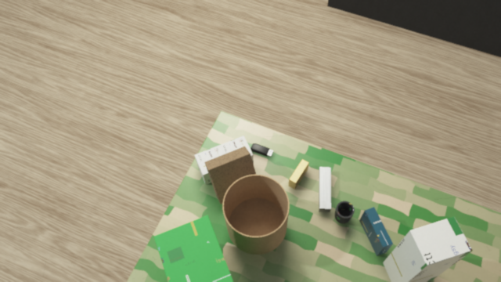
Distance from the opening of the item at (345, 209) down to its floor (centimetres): 3.5
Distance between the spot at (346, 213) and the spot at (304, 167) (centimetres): 12.6
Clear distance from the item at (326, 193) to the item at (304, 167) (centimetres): 2.3
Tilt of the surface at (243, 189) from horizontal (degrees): 90
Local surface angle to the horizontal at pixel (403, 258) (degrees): 90
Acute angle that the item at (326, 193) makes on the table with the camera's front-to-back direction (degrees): 8
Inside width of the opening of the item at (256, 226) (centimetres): 11.7
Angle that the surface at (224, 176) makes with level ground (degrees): 58
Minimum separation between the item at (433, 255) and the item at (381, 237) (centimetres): 1.6
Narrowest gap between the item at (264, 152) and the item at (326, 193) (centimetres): 10.7
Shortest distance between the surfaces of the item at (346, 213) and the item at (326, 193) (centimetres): 0.9
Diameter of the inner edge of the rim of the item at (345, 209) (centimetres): 3.0
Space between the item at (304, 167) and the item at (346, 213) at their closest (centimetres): 9.3
